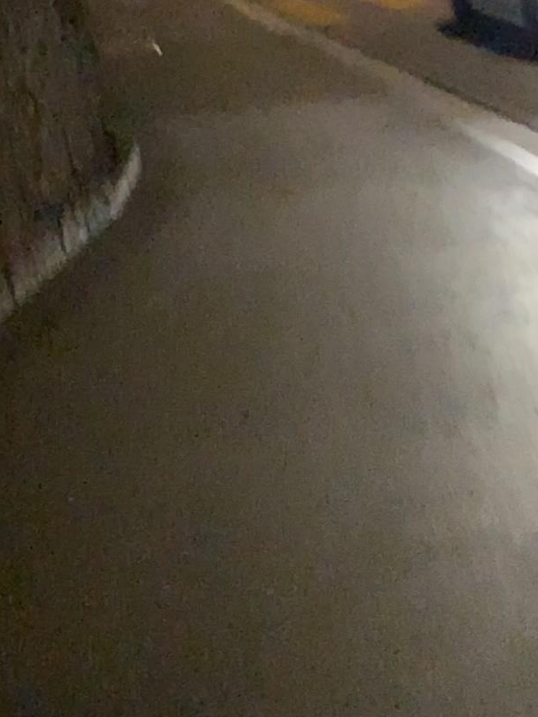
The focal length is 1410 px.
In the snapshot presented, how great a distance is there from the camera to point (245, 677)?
290 centimetres

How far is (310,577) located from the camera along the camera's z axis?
3258 millimetres

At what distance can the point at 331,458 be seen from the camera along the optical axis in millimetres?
3884

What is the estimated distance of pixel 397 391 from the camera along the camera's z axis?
170 inches

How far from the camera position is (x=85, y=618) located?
3.20 m
